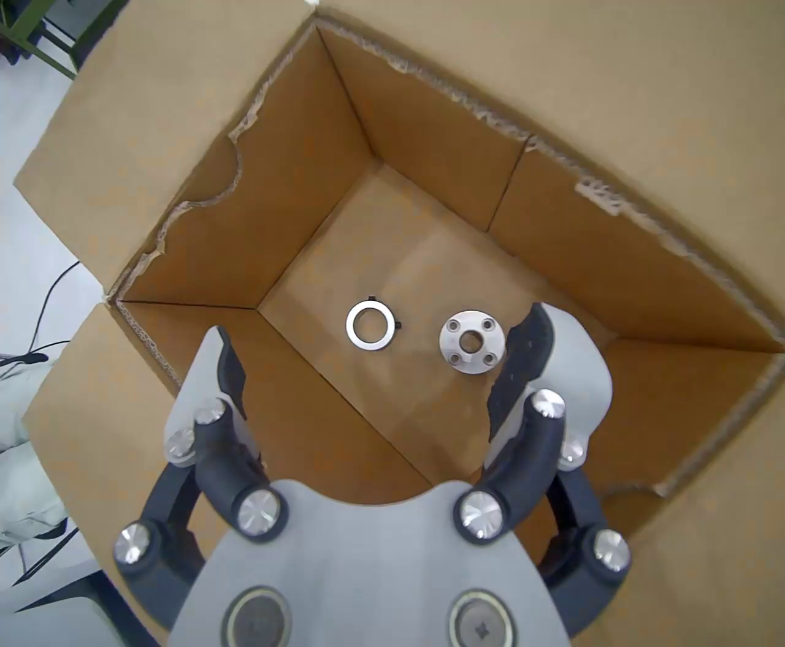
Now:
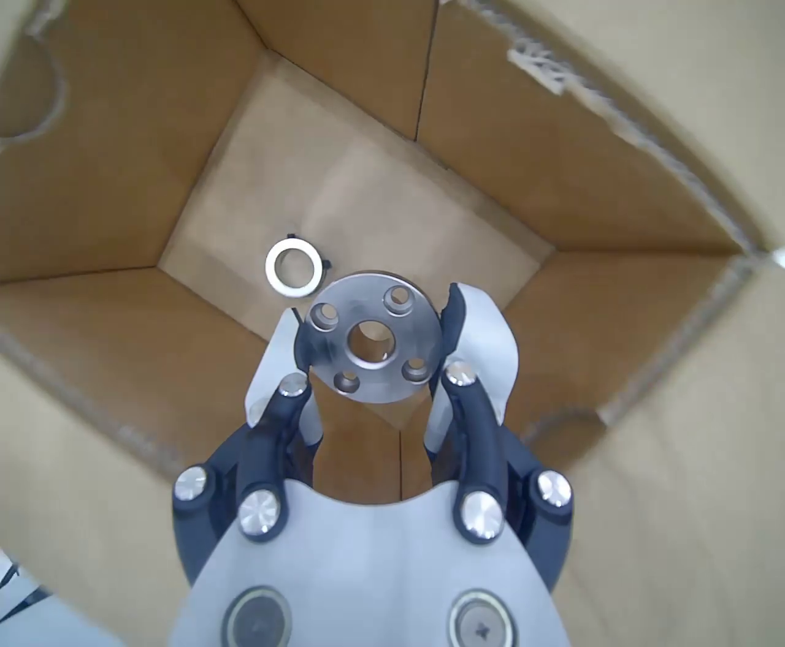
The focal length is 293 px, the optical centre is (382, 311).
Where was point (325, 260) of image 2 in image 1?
[397, 321]
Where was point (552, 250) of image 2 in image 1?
[614, 336]
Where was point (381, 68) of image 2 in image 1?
[468, 181]
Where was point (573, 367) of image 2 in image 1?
[629, 447]
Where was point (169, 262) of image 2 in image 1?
[267, 308]
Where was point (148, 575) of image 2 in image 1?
hidden
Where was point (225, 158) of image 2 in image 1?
[329, 232]
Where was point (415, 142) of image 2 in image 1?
[486, 233]
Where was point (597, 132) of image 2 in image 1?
[648, 244]
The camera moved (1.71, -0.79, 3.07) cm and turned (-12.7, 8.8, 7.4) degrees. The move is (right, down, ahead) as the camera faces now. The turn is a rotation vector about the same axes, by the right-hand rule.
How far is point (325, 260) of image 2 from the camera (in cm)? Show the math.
Match in image 1: (397, 321)
Lens distortion: small
Without the rotation = (397, 321) rotated by (12.7, -8.8, -7.4) degrees = (349, 256)
Shift in x = 349 - 325 = 24 px
Pixels from centre = 349 - 382 = -33 px
Depth = (focal length * move right - pixels from centre * move ahead) / shift = (293 * 1.71 - (-33) * 3.07) / 24 = (501.03 - (-101.31)) / 24 = 602.34 / 24 = 25.1 cm
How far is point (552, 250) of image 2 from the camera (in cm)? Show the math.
Match in image 1: (614, 336)
Lens distortion: too large to triangulate
Depth by eye ≈ 24.2 cm
